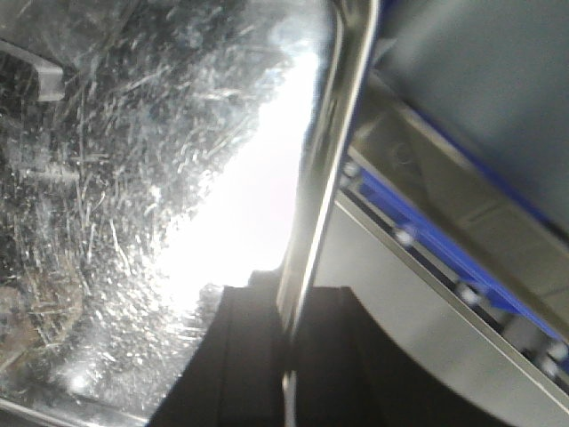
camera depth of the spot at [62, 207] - 16.3cm
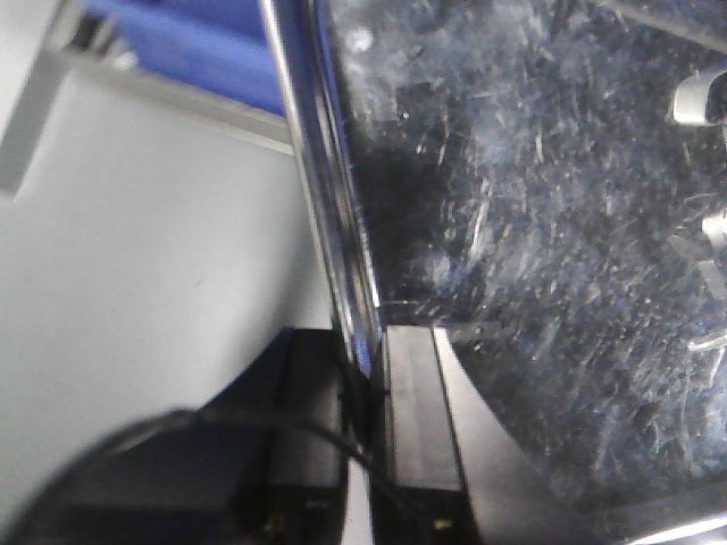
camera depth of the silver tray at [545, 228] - 16.2cm
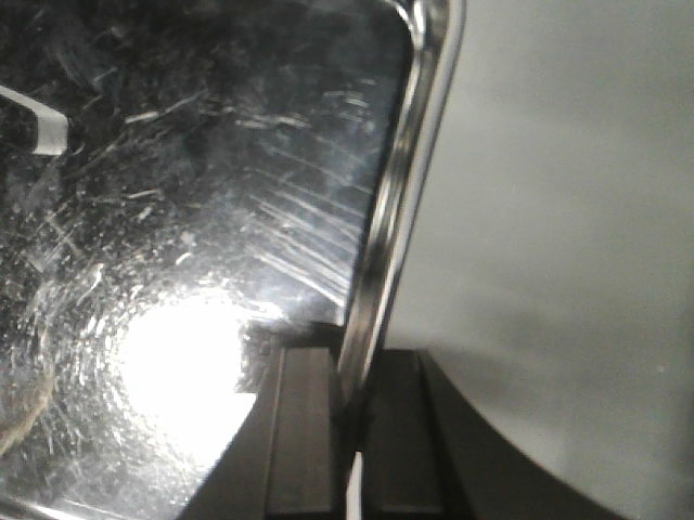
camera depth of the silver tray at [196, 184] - 13.4cm
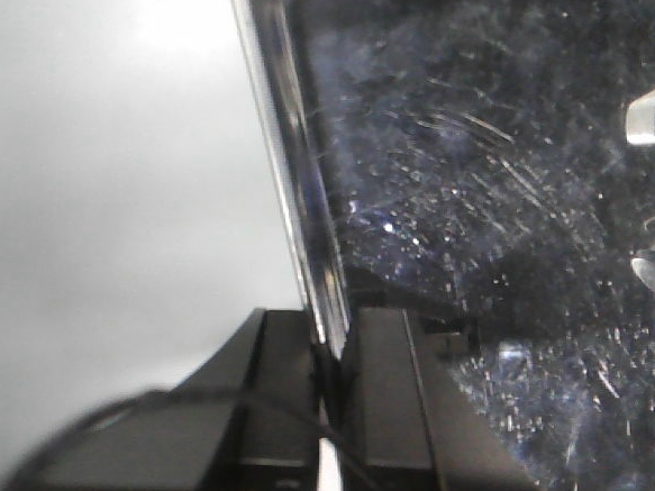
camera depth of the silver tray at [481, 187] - 17.7cm
